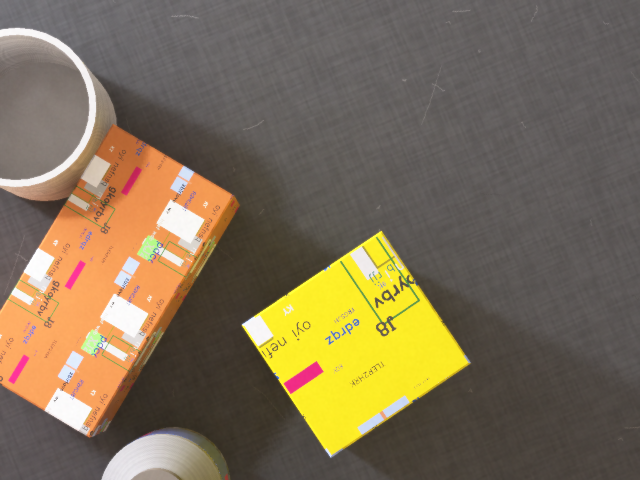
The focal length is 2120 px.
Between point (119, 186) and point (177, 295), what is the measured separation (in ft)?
0.195

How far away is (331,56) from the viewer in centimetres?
106.7

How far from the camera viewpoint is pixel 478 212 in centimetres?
106.3

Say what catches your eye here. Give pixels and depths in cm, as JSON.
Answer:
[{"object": "box", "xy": [108, 281], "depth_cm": 98.6}]

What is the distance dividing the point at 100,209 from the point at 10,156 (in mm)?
93

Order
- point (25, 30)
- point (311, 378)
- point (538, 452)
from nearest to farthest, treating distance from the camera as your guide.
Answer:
point (311, 378) < point (25, 30) < point (538, 452)

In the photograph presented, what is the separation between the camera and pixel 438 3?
3.504 feet

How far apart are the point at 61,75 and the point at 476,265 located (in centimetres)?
22.9

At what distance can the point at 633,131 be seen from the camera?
1065mm

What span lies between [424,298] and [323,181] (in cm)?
19.8

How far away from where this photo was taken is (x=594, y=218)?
3.488ft

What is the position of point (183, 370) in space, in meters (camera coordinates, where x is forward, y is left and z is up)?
(1.060, 0.068, -0.065)

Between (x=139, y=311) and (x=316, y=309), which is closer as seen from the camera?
(x=316, y=309)

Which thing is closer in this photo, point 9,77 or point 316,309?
point 316,309

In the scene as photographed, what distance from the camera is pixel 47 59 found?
41.33 inches

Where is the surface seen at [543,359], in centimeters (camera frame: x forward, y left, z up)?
(106.0, -11.2, -6.0)

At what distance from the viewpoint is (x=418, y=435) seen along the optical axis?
105.8 cm

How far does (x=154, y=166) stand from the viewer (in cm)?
98.9
